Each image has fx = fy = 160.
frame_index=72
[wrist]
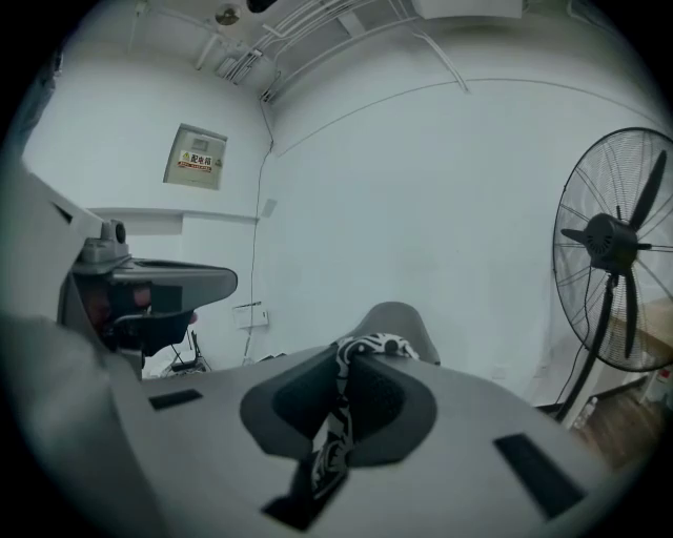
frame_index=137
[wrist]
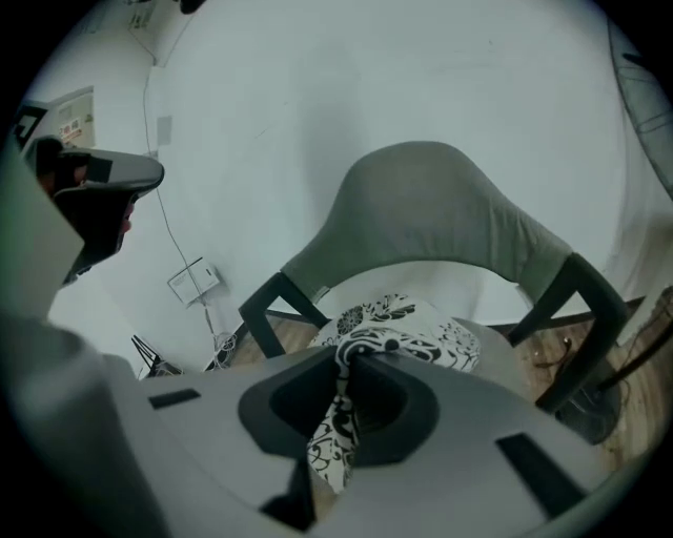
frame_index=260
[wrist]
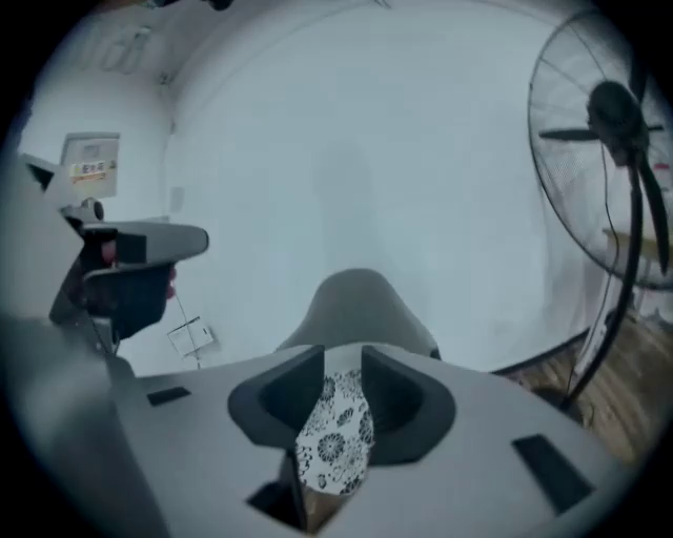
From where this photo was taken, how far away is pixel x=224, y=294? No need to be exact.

~92cm.

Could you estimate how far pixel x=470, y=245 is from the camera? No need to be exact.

~48cm.

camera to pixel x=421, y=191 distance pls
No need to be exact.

~49cm.

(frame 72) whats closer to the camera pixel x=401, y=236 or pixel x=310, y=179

Pixel x=401, y=236.

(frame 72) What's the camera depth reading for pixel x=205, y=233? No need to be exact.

~107cm.

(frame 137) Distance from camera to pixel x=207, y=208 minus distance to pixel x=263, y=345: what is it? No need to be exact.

~46cm.

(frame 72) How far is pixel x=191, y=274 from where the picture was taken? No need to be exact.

~10cm.

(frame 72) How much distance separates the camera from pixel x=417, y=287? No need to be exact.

~81cm.

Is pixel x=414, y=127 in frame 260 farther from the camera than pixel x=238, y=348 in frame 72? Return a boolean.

False

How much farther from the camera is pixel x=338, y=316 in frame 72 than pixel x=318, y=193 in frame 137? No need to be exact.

60cm.

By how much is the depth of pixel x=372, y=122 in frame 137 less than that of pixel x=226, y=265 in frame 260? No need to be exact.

52cm.

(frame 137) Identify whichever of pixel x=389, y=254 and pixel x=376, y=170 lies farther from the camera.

Pixel x=389, y=254.

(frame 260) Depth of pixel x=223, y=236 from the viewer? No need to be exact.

~80cm.

